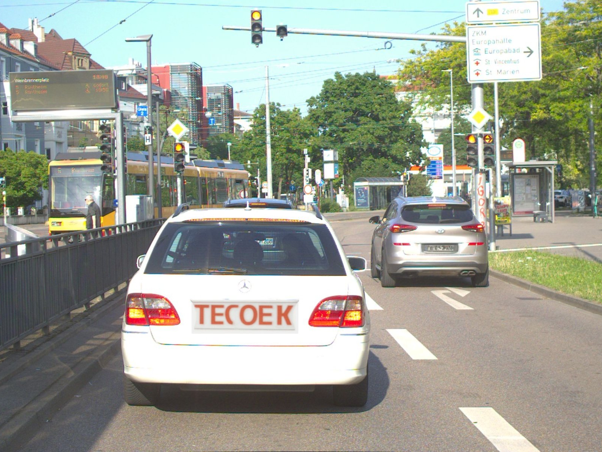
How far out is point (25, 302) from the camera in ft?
37.1

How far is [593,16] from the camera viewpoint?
62209 mm

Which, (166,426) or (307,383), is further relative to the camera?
(166,426)

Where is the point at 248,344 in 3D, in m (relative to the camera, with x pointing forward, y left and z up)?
(8.38, 0.34, -0.77)

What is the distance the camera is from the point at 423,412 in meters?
9.63

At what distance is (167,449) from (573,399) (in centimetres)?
361

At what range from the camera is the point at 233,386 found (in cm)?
835

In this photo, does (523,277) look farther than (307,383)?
Yes

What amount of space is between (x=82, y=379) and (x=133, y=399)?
1.44 meters

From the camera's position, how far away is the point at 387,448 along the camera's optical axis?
26.8 feet

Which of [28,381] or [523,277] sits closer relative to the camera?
[28,381]

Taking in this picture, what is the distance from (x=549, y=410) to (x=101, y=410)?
334cm

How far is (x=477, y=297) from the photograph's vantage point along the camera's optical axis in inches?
827

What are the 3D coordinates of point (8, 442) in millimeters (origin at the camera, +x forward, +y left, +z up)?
(7645, 1740, -1276)

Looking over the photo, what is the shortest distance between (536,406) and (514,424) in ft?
3.06

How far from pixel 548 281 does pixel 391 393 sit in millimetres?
12806

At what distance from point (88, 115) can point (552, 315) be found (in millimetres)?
7853

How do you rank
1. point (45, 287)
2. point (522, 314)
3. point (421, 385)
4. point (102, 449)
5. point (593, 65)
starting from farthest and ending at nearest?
point (593, 65) → point (522, 314) → point (45, 287) → point (421, 385) → point (102, 449)

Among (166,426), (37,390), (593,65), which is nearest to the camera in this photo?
(166,426)

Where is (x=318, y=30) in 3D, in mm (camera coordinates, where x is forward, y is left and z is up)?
(31097, -429, 4673)

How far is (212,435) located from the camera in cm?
853

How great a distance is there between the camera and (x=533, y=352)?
13401 mm

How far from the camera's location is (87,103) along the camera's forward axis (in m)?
20.4
